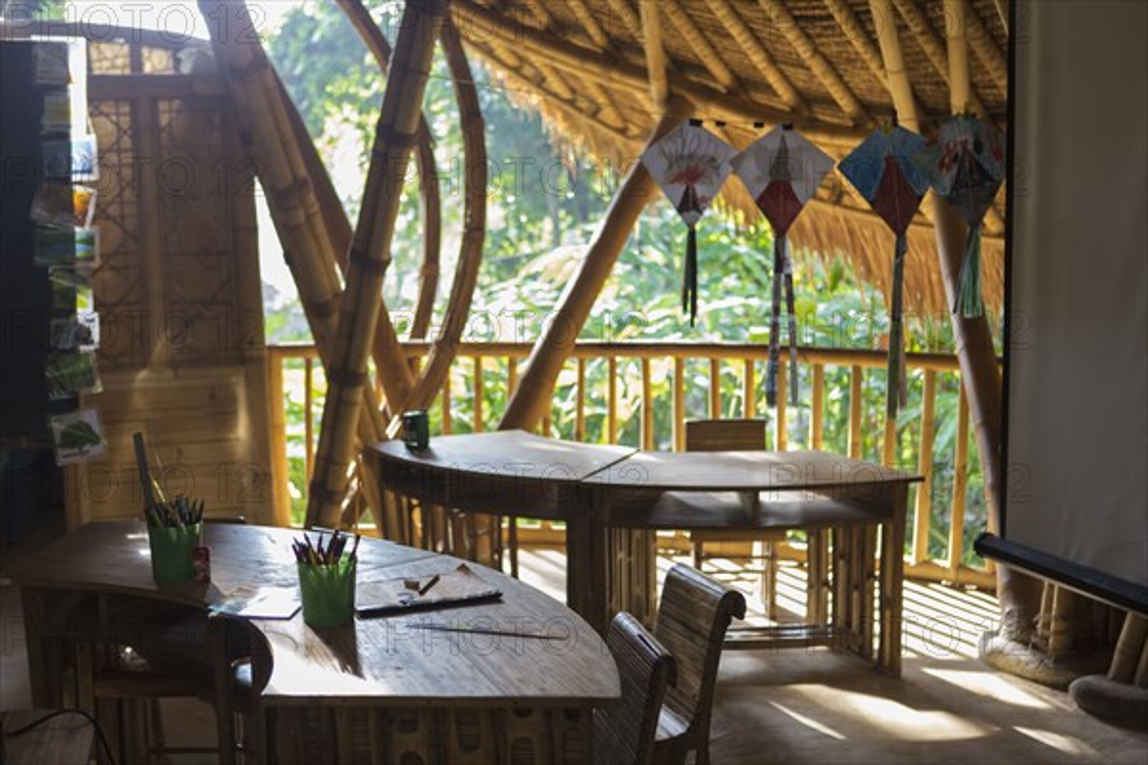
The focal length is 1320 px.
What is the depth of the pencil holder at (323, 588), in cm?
241.2
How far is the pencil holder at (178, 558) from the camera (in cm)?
272.3
